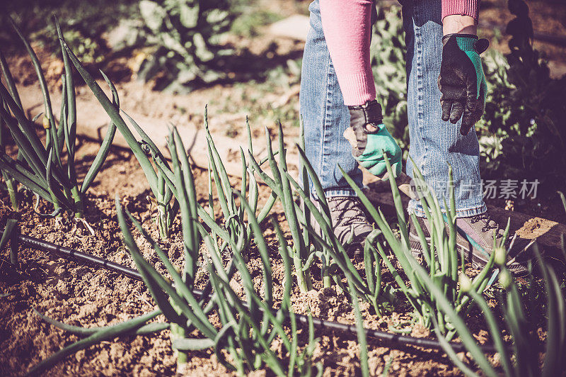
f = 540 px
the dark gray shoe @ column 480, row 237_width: 4.3 in.
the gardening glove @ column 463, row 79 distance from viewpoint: 40.1 in.
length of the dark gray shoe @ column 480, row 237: 10.2 in.
